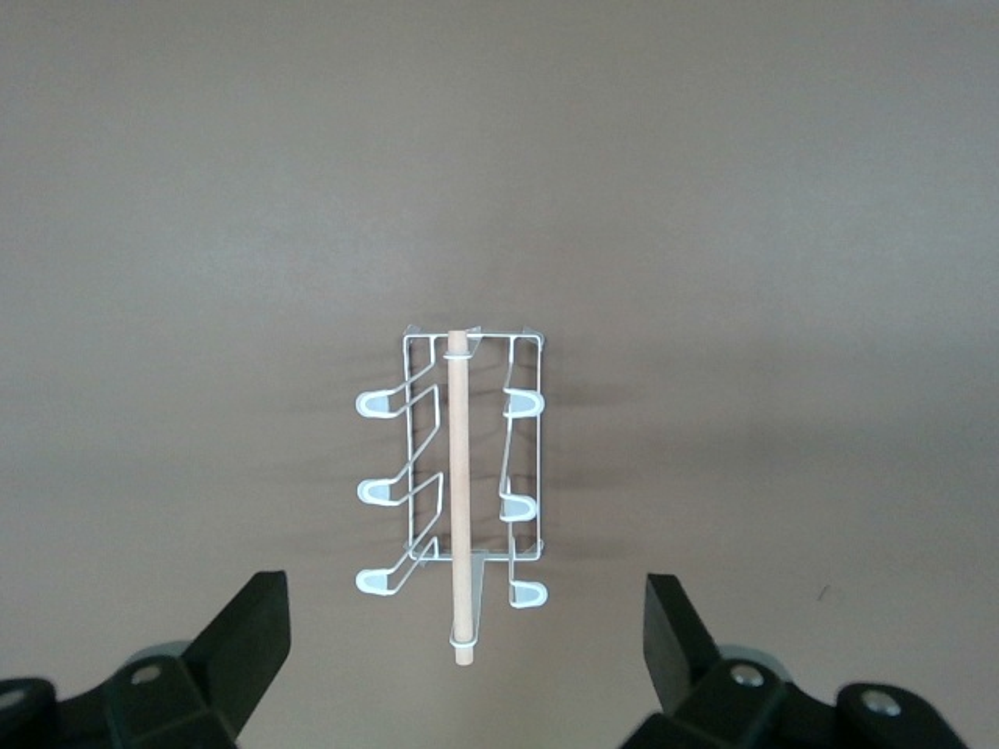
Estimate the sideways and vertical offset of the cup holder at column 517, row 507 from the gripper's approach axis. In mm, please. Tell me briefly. Shift 19 millimeters right and 56 millimeters down.
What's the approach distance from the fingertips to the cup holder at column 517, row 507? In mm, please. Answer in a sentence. Depth-wise, along the approach, the cup holder at column 517, row 507 lies in front of the fingers by 279 millimeters.
